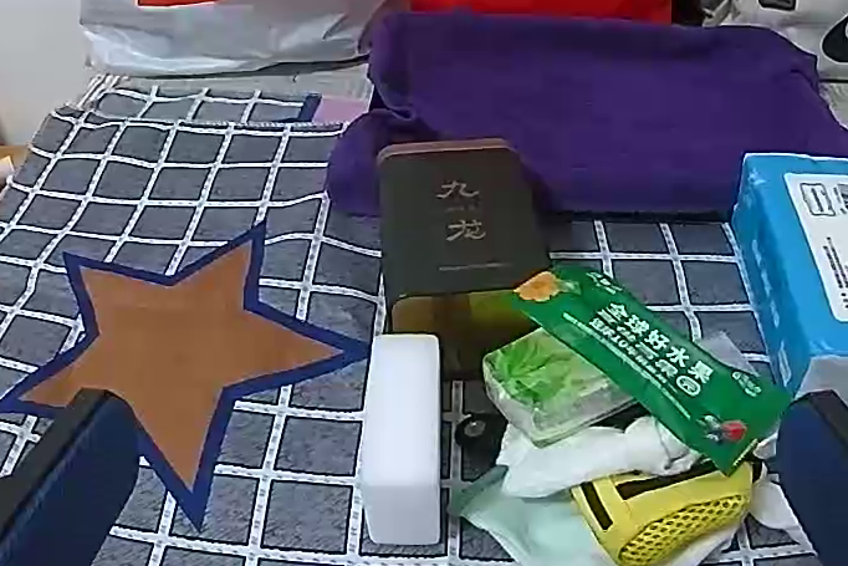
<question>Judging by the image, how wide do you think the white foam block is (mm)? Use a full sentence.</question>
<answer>To fit around the white foam block, the fingers should spread 32 millimetres.</answer>
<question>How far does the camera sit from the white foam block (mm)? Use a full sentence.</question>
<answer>From the lens, the white foam block is about 280 millimetres away.</answer>
